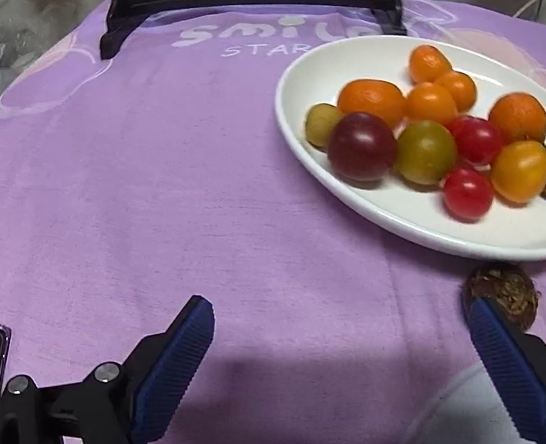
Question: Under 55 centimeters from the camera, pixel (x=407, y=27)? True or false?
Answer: True.

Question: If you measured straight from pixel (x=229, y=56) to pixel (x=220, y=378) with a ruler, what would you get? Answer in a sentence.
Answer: The direct distance between pixel (x=229, y=56) and pixel (x=220, y=378) works out to 27.6 centimeters.

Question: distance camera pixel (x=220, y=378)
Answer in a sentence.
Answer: The camera's distance to pixel (x=220, y=378) comes out to 14.1 centimeters.

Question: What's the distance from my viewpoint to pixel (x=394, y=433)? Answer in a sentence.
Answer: The distance from the camera to pixel (x=394, y=433) is 12.1 centimeters.

